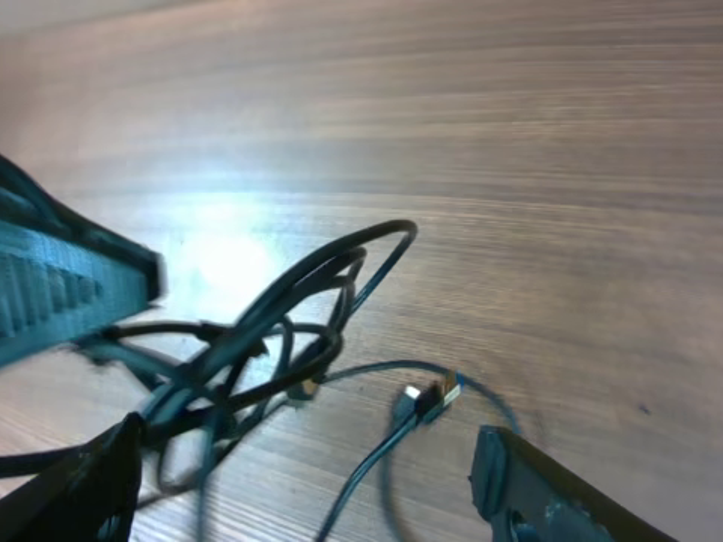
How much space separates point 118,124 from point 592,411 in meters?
0.560

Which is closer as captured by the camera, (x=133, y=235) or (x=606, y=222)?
(x=606, y=222)

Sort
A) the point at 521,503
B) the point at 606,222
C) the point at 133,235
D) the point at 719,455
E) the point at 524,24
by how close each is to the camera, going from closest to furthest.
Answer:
1. the point at 521,503
2. the point at 719,455
3. the point at 606,222
4. the point at 524,24
5. the point at 133,235

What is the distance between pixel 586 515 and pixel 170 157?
0.532 meters

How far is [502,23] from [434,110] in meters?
0.091

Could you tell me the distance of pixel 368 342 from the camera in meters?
0.400

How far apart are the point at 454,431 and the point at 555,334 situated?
100mm

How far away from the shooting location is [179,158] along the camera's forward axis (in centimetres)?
50.9

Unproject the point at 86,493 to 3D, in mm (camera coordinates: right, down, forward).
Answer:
(-40, 33, 68)

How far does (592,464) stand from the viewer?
335 millimetres

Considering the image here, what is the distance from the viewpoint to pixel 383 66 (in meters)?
0.451

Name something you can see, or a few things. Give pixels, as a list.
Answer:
- cables (267,339)

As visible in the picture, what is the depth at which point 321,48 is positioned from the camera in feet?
1.568

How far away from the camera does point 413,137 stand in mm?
426

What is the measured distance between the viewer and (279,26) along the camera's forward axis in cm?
50.2

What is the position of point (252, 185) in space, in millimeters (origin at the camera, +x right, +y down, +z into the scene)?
(-107, -83, 471)

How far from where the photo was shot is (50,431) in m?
0.490
